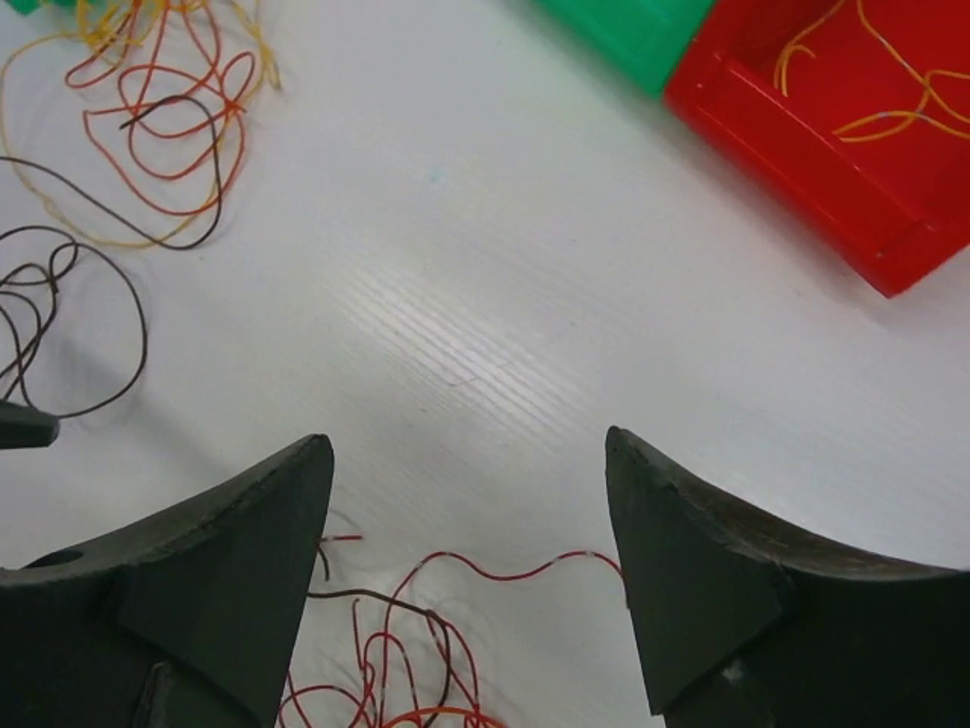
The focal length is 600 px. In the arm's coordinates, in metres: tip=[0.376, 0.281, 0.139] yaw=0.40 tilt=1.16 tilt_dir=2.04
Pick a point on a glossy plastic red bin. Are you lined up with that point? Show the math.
Glossy plastic red bin: at (887, 200)
Where the gripper would land if lowered straight down: (522, 483)
Offset right in the picture ≈ 0.135 m
Offset up in the picture ≈ 0.085 m
Picture right, in the arm's axes = (cos(yaw), sin(yaw)) = (cos(0.40), sin(0.40)) = (0.921, 0.389)
Picture up, in the arm's axes = (-sin(yaw), cos(yaw)) = (-0.389, 0.921)
Move = offset right × picture right + offset up × picture up = 0.135 × (0.921, 0.389) + 0.085 × (-0.389, 0.921) = (0.091, 0.131) m
Target = tip + move = (0.376, 0.281) + (0.091, 0.131) = (0.467, 0.412) m
Length of the move = √(0.091² + 0.131²) = 0.160 m
Lined up (within 0.02 m)? 0.160 ≥ 0.02, so no
